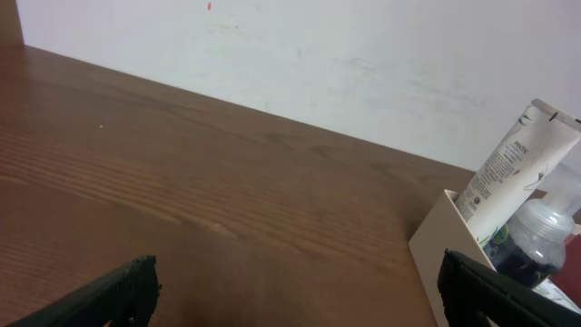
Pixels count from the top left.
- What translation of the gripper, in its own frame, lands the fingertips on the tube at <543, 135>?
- 232 millimetres to the right / 23 millimetres down / 183 millimetres forward
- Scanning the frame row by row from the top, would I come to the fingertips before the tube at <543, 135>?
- no
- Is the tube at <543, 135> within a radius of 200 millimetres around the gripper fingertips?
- no
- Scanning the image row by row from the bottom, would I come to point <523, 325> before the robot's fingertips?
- yes
